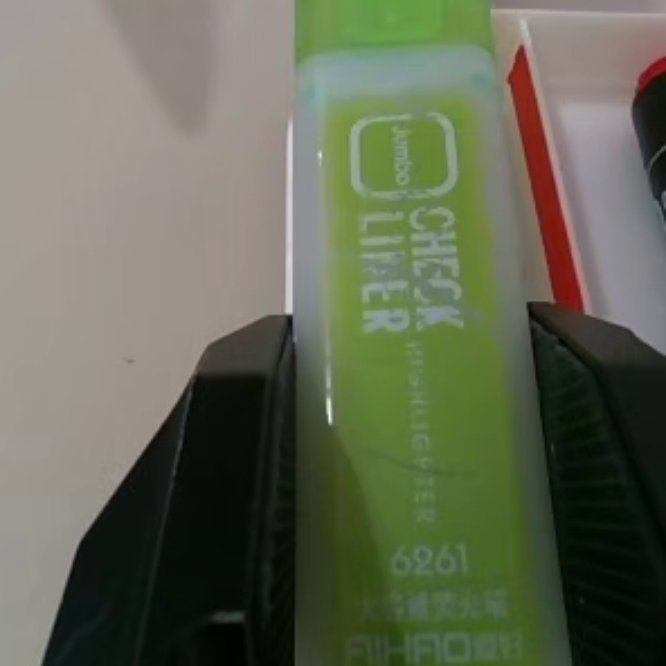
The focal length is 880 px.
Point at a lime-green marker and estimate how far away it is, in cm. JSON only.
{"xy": [399, 30], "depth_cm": 11.0}
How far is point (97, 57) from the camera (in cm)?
17.0
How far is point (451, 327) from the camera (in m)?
0.09
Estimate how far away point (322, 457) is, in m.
0.09
